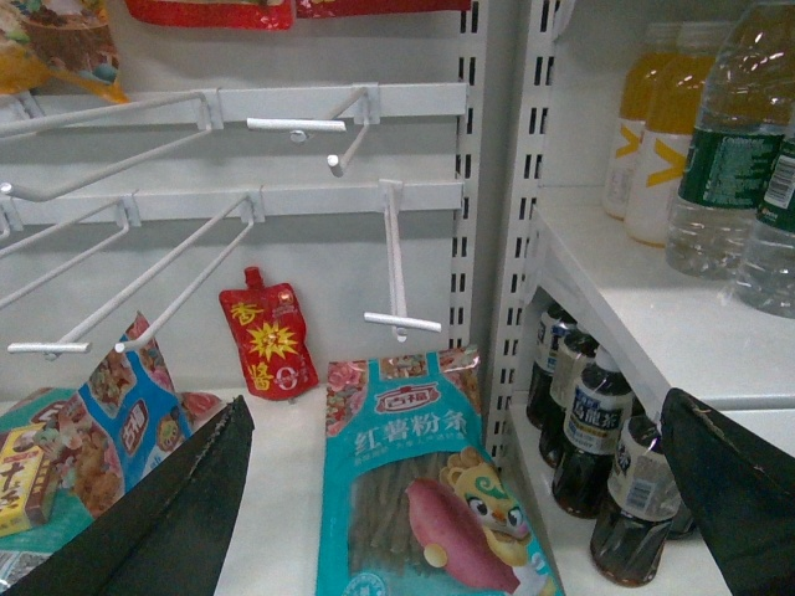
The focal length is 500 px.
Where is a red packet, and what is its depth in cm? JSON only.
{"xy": [263, 316], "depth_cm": 60.6}
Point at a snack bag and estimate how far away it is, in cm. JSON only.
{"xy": [424, 518], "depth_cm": 43.1}
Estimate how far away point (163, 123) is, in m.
0.470
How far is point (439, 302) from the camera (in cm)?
63.9
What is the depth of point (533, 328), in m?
0.659
